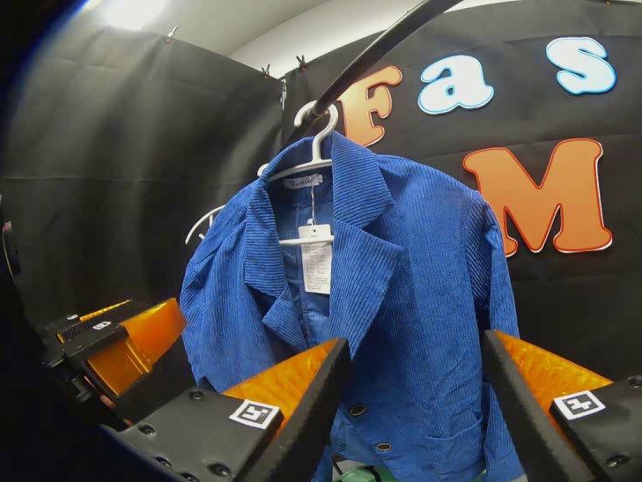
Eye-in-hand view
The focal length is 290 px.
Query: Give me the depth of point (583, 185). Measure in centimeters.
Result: Depth: 42.4 cm.
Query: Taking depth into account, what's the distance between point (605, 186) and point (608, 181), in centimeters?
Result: Somewhere around 1.5 cm.
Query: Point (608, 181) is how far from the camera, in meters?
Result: I'd estimate 0.375 m.
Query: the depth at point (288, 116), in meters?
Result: The depth is 1.170 m.
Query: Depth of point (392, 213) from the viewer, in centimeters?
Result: About 29.5 cm.
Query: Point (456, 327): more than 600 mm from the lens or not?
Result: No
